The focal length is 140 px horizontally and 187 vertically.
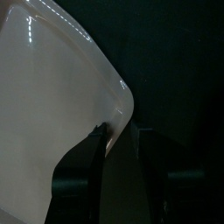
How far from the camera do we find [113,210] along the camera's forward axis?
0.606 ft

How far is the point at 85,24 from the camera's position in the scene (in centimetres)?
13.1

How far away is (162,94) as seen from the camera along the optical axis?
0.460ft

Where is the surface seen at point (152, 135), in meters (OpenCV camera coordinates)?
(0.031, 0.014, 0.105)

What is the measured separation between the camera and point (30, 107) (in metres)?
0.148

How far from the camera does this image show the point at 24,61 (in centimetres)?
13.8

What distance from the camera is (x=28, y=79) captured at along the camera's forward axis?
142 mm

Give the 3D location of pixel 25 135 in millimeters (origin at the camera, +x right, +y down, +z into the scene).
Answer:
(-99, 20, 157)

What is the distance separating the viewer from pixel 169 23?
0.125m

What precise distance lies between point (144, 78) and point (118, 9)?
5.4cm

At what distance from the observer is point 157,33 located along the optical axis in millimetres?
127

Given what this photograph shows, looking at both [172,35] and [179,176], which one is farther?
[172,35]

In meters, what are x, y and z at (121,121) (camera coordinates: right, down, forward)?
(0.010, 0.007, 0.145)

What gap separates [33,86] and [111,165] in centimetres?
10.9

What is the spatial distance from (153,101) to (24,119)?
0.464ft

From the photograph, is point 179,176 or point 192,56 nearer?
point 179,176

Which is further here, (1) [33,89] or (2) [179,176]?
(1) [33,89]

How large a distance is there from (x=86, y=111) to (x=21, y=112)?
0.074 metres

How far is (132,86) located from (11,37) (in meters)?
0.126

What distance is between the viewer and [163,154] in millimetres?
81

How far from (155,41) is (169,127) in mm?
68
